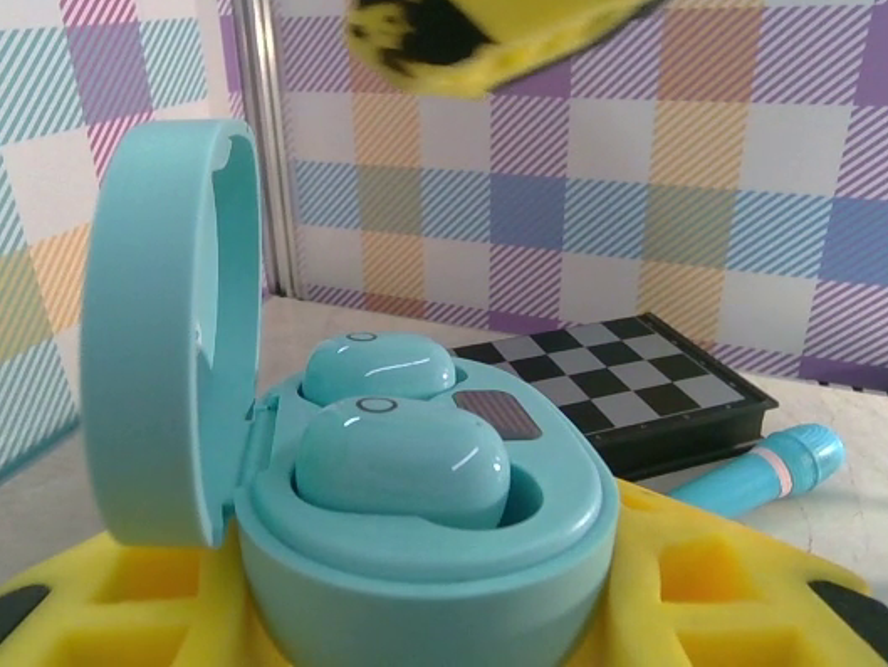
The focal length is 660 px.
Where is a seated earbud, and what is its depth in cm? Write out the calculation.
Position in the image: (427, 461)
Endpoints: (301, 445), (509, 473)
Size in the image = √((509 - 301)² + (473 - 445)²) = 210 px
Real size ≈ 2.0 cm
Depth = focal length × real size / size in the image = 660 × 2.0 / 210 = 6.3 cm
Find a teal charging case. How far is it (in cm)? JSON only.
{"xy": [423, 514], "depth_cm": 5.8}
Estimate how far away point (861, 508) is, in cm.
47.5
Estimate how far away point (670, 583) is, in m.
0.068
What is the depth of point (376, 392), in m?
0.082
